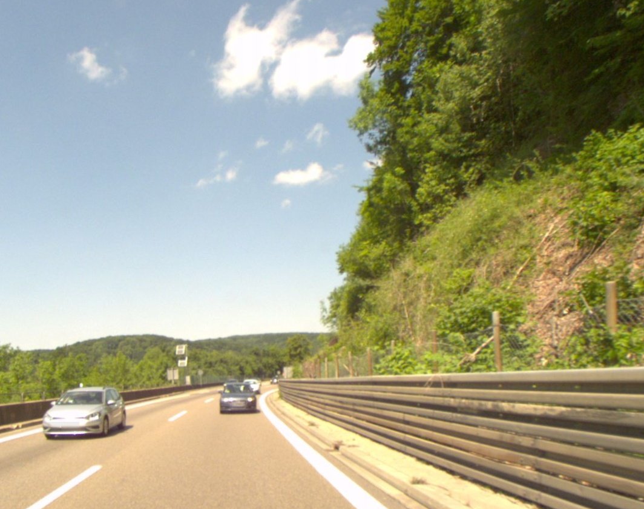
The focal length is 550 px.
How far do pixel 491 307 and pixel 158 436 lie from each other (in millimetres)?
9619

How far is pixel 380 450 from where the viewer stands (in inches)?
424

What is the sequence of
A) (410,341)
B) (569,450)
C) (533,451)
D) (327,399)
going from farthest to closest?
(410,341) > (327,399) > (533,451) > (569,450)

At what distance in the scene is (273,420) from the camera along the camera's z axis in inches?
827

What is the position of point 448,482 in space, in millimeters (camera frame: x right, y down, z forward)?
(1692, 3096, 7481)

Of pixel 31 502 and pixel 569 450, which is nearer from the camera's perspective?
pixel 569 450

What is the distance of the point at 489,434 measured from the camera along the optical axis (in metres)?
6.31

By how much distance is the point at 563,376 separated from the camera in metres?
7.18

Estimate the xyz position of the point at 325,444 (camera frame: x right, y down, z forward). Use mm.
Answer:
(78, 4346, 12375)

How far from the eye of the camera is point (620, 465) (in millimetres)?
4305

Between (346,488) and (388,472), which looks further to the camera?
(388,472)

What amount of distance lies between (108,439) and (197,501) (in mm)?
9055

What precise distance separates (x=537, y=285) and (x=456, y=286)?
2.36 m

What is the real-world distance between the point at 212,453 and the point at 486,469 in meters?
7.06

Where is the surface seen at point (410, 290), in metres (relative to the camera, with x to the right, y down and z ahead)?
(3.06, 1.45, 21.62)

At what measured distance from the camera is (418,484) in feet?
25.2

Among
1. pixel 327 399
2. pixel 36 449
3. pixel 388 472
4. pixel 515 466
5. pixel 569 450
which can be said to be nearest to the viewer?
pixel 569 450

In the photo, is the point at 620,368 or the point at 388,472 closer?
the point at 620,368

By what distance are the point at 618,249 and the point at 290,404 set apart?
2141 cm

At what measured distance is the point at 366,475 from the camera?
868cm

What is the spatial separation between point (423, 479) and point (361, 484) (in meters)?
0.92

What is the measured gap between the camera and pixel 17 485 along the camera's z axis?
25.6 ft

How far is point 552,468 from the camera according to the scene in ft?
16.7
